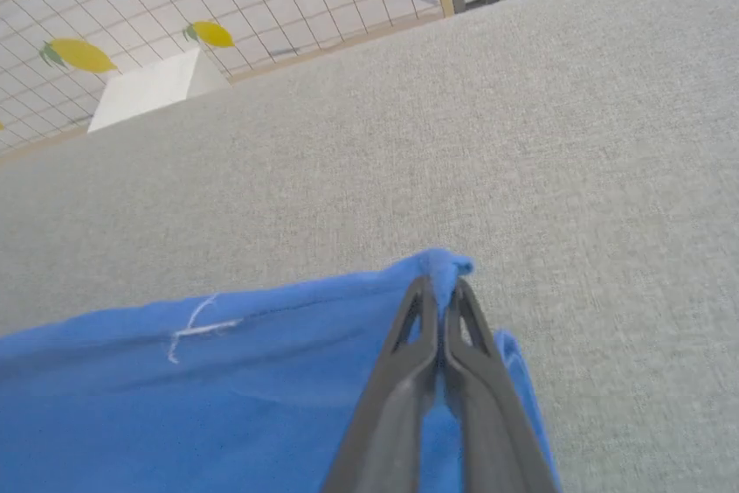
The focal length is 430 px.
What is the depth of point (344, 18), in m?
0.781
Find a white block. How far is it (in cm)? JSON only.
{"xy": [181, 77], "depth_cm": 77.3}
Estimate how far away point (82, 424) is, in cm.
19.7
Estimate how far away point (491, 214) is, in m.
0.208
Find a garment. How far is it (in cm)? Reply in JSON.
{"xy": [134, 427], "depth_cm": 19.1}
